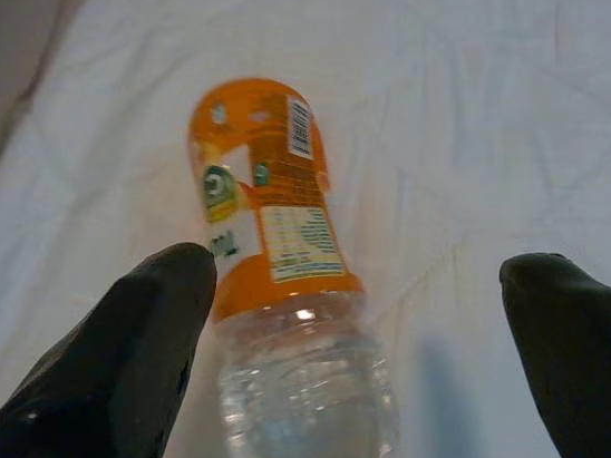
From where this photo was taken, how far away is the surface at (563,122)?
0.215m
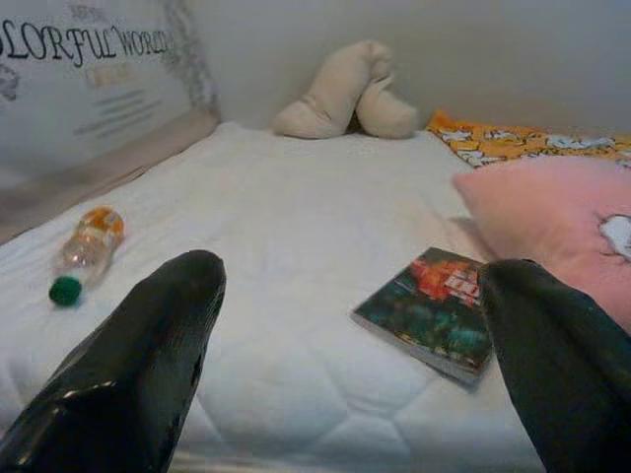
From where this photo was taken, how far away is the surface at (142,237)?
0.607m
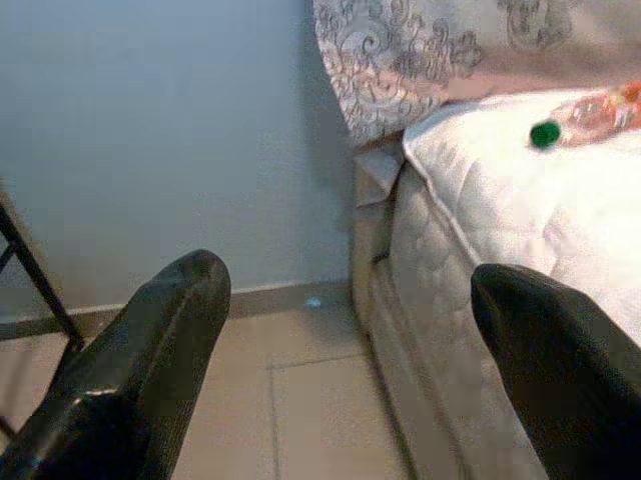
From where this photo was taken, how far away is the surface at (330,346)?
0.927m
